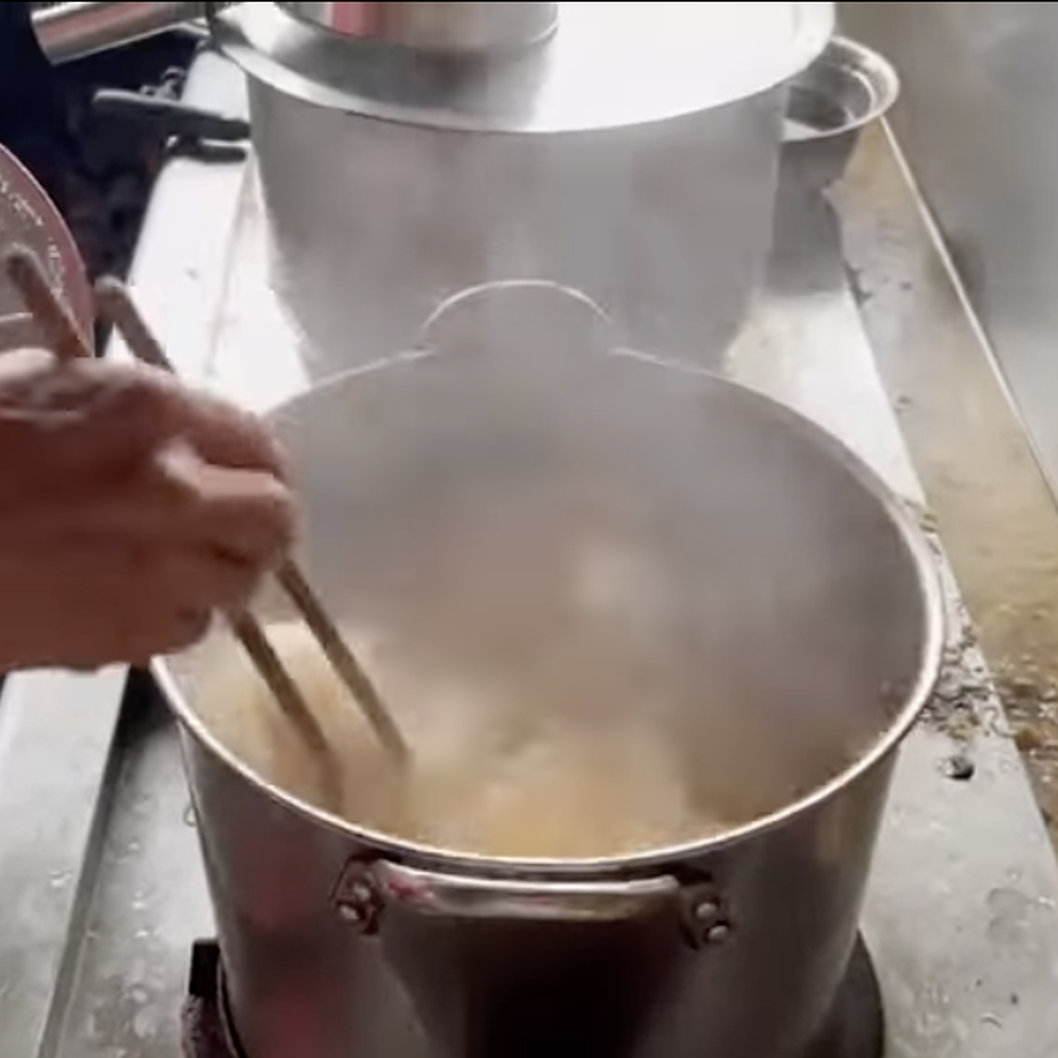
### Am I right that the surface at (967, 622) is closer to the camera than the pot rim at (665, 851), or not?
No

### camera to the surface at (974, 684) distance pls
About 5.1 ft

### What's the camera's distance to the surface at (648, 488)?
About 4.7 ft

### What depth does the camera see the surface at (598, 571) at?
About 4.8 ft

### Give the 3D distance separating the surface at (598, 571) and the pot rim at (665, 851).
About 1.1 ft

### I'm wondering how far the surface at (967, 622) is from the surface at (974, 684).
About 0.2 ft

